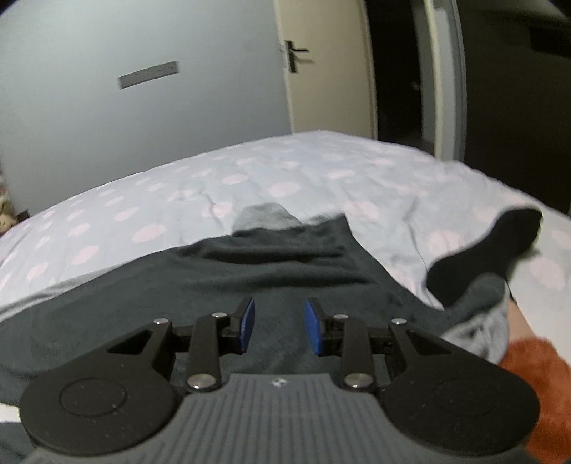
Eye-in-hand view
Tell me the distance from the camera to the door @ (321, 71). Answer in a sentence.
That's 1.830 metres.
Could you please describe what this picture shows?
A robot gripper's black jaws reach over a bed with a dotted white sheet and dark grey clothing or fabric spread across it, with a pale wardrobe-like unit and a door in the background.
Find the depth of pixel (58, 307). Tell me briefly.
0.305 metres, roughly.
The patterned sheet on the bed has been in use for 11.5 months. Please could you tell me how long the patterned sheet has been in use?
The patterned sheet has been in use for 11.5 months.
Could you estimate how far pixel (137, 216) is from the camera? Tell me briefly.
Looks like 0.573 metres.
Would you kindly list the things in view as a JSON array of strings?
["black gripper jaws", "dark grey fabric", "patterned bed sheet", "orange-brown fabric", "black fabric", "door with a dark handle", "pale grey panel with a handle"]
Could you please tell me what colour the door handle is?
The door handle is dark, close to black.
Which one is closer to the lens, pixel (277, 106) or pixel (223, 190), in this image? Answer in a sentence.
Pixel (223, 190) is closest.
